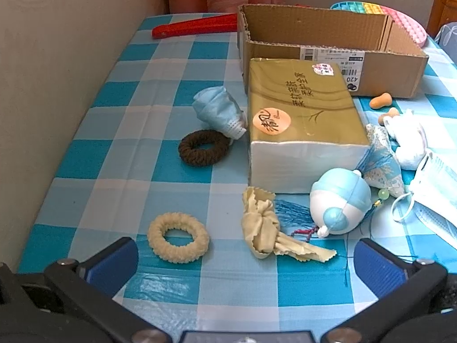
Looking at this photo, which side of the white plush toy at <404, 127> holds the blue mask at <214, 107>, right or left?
Left.

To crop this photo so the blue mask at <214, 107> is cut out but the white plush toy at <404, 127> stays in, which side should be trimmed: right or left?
Left.

